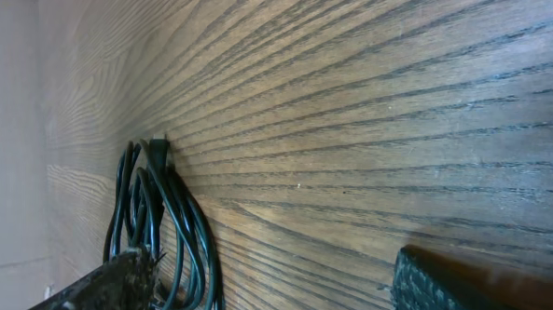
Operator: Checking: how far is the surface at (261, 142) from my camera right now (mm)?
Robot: 145 mm
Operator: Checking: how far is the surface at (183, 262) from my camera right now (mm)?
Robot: 197 mm
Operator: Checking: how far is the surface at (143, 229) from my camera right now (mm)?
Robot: 221 mm
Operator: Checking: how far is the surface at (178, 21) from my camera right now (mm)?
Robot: 199 mm
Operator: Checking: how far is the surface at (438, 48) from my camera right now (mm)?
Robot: 86 mm
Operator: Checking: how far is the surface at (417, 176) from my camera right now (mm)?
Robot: 92 mm
